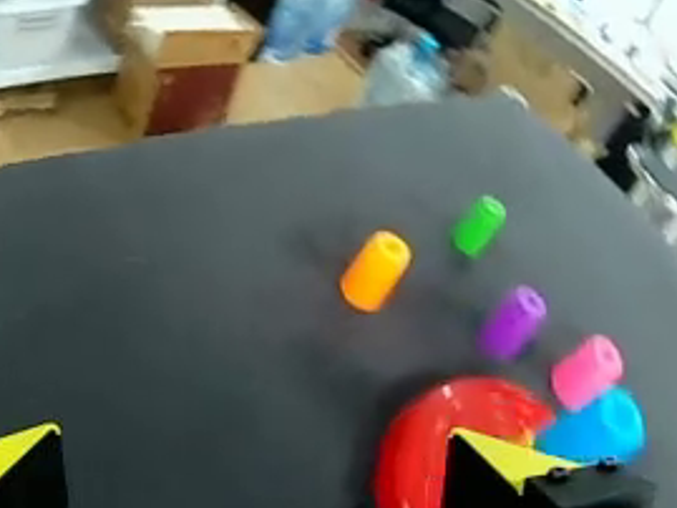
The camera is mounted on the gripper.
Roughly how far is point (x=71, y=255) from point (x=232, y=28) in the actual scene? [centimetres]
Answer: 142 centimetres
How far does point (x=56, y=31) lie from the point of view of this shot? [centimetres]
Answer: 134 centimetres
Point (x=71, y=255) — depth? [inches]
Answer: 13 inches
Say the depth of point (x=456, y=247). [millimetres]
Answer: 498 millimetres
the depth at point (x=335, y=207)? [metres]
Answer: 0.47 metres
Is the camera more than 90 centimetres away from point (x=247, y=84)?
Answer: Yes
